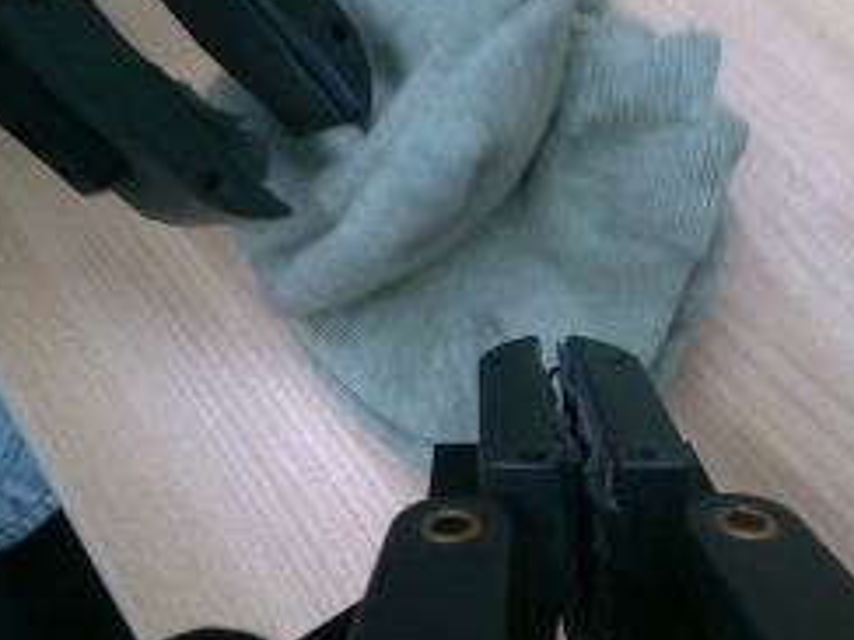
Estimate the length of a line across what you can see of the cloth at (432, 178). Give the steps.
Real size ≈ 7.3 cm
Edge pixels: (242, 246), (713, 78)
Apparent size = √((713 - 242)² + (246 - 78)²) = 500 px
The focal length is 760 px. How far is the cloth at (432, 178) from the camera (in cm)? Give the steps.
Distance = focal length × real size / apparent size = 760 × 7.3 / 500 = 11.1 cm
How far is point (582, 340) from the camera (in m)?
0.088
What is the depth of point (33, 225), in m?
0.163
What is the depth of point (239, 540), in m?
0.133
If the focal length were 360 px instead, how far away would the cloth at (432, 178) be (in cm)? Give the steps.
Distance = focal length × real size / apparent size = 360 × 7.3 / 500 = 5.3 cm
